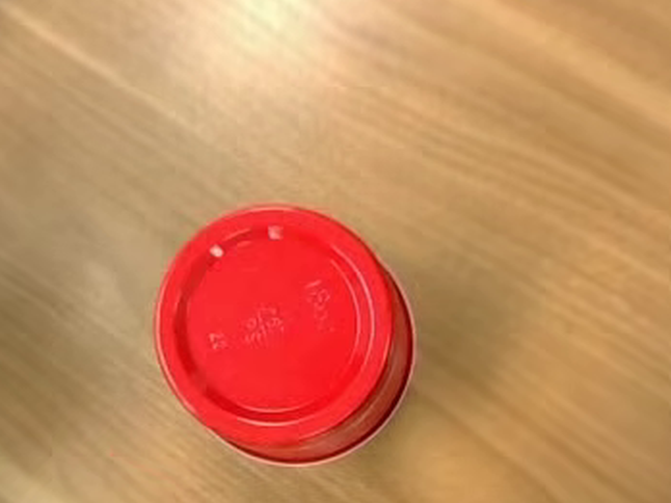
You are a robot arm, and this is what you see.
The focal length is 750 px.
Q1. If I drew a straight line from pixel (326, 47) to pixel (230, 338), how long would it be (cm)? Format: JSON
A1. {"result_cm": 17.3}

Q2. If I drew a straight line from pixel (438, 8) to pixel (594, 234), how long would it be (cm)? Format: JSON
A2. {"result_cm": 11.4}

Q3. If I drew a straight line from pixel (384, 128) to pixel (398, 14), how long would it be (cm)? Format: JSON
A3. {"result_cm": 5.0}

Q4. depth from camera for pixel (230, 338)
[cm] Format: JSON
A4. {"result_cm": 19.1}

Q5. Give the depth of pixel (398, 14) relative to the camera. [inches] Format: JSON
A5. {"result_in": 12.8}

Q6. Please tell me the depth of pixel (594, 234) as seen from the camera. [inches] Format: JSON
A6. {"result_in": 12.2}

